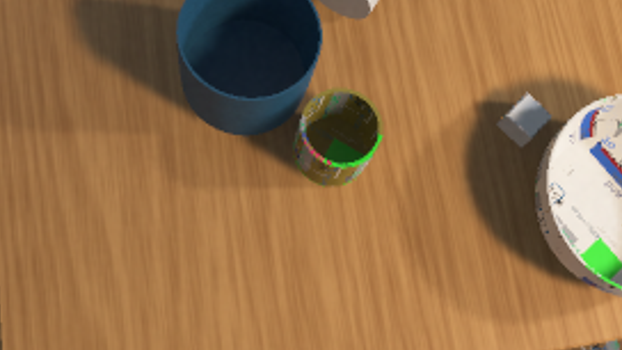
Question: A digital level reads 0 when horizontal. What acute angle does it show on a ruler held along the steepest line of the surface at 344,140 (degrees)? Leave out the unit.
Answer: 1

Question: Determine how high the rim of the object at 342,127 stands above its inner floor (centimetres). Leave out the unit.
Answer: 5.1

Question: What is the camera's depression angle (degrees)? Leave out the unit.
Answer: 74

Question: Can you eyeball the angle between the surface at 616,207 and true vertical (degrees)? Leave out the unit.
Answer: 90

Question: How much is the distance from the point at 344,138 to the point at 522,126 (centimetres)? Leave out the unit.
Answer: 12.6

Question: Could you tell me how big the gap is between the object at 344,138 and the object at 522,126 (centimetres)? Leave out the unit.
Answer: 9.7

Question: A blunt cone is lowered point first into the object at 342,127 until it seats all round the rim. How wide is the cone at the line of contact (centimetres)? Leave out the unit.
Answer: 4.8

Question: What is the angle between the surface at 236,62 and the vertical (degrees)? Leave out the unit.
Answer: 90

